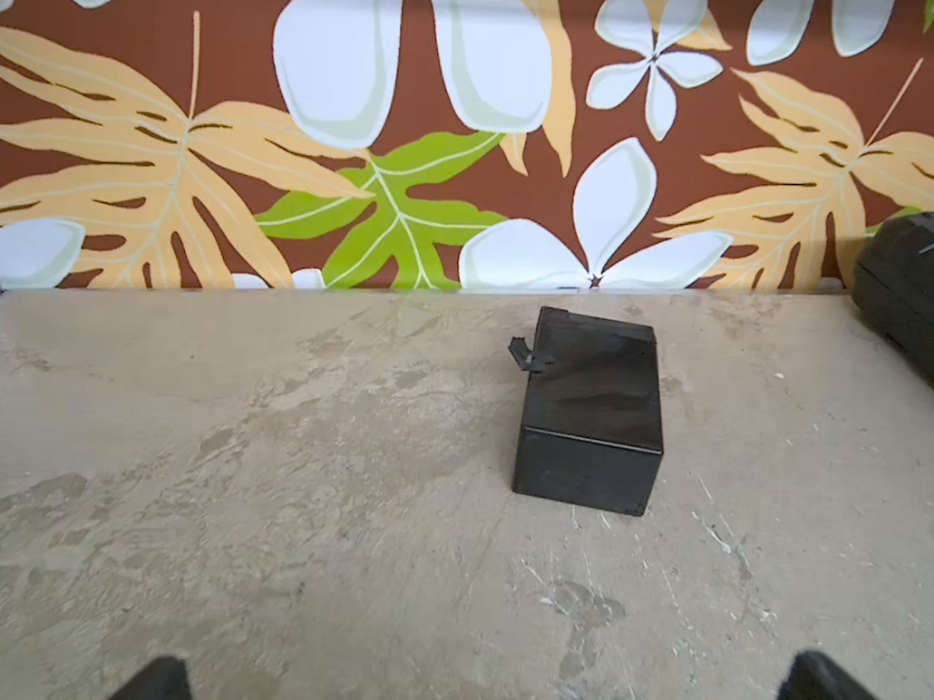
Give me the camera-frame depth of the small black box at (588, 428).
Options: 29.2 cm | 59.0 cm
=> 29.2 cm
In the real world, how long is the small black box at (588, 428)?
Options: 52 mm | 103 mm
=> 103 mm
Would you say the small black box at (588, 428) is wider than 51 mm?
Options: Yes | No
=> Yes
